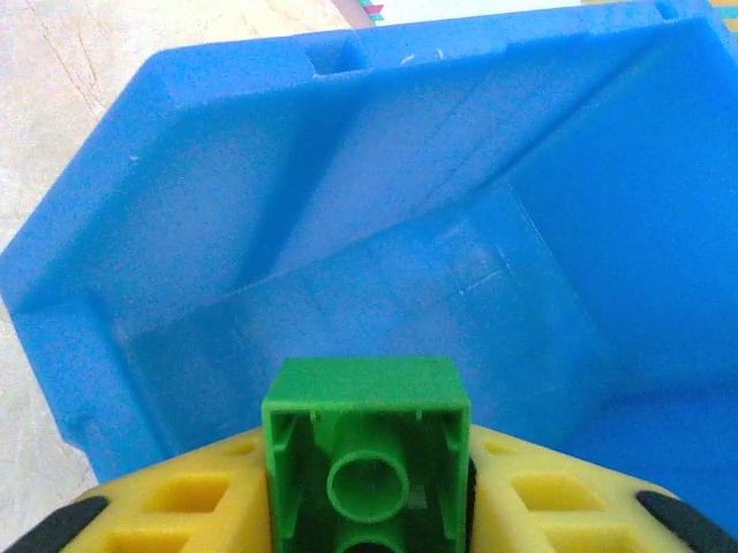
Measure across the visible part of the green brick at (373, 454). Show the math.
Physical size ≈ 3.1 cm
Opposite edges: (266, 454), (469, 454)
Size in pixels = 469 - 266 = 203 px
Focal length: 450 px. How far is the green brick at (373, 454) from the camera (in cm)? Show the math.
Depth = focal length * physical size / size in pixels = 450 * 3.1 / 203 = 6.9 cm
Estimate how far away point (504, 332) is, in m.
0.21
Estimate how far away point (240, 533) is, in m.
0.06
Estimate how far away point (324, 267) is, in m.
0.19
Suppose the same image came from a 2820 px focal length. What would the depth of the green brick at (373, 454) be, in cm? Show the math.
Depth = focal length * physical size / size in pixels = 2820 * 3.1 / 203 = 43.1 cm
